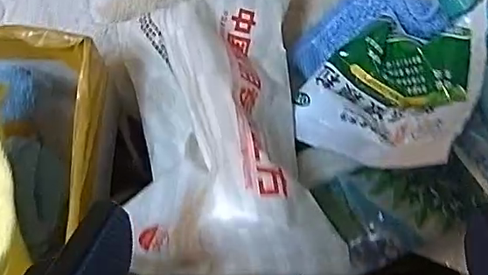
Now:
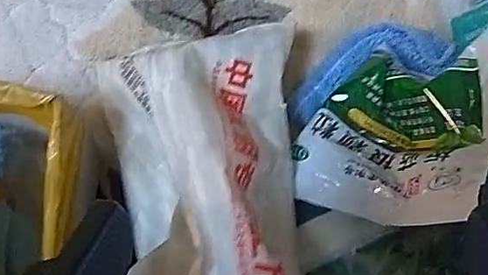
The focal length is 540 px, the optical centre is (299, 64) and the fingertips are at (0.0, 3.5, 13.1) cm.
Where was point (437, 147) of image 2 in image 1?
[426, 104]
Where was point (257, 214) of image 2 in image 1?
[259, 130]
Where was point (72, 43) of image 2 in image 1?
[94, 8]
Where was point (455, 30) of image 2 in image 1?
out of view
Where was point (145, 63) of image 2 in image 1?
[161, 15]
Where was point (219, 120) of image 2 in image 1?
[227, 56]
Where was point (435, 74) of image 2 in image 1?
[428, 37]
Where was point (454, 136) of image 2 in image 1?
[442, 95]
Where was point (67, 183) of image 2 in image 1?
[94, 113]
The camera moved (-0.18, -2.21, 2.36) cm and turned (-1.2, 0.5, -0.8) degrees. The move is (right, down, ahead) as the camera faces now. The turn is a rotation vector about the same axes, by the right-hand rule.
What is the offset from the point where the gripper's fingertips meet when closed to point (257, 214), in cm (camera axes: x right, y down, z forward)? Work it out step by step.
Match in image 1: (259, 130)
Lens distortion: small
With the camera's turn undone = (259, 130) rotated by (1.2, -0.5, 0.8) degrees = (254, 118)
Disparity in y = 118 - 214 = -96 px
Pixels from centre = 118 - 64 = 54 px
Depth = (focal length × move down - pixels from centre × move ahead) / disparity = (540 × (-2.21) - 54 × 2.36) / (-96) = (-1193.4 - 127.44) / (-96) = -1320.84 / (-96) = 13.8 cm
Right of the camera = (x - centre x) × depth / focal length = (257 - 299) × 13.8 / 540 = -1.1 cm
Down from the camera = (y - centre y) × depth / focal length = (214 - 64) × 13.8 / 540 = 3.8 cm
Offset = (right, down, depth) - fingertips = (-1.1, 3.8, 13.8) - (0.0, 3.5, 13.1) = (-1.1, 0.3, 0.7) cm
Between the fingers? maybe
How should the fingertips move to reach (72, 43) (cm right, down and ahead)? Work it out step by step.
Match in image 1: (94, 8)
Lens distortion: significant, but it mostly cancels in the depth
With the camera's turn undone = (94, 8) rotated by (1.2, -0.5, 0.8) degrees = (89, -7)
Disparity in y = -7 - 43 = -50 px
Pixels from centre = -7 - 64 = -71 px
Depth = (focal length × move down - pixels from centre × move ahead) / disparity = (540 × (-2.21) - (-71) × 2.36) / (-50) = (-1193.4 - (-167.56)) / (-50) = -1025.84 / (-50) = 20.5 cm
Right of the camera ≈ -9.2 cm
Down from the camera ≈ -0.8 cm
Offset = (right, down, depth) - fingertips = (-9.2, -0.8, 20.5) - (0.0, 3.5, 13.1) = (-9.2, -4.3, 7.4) cm
Between the fingers? no
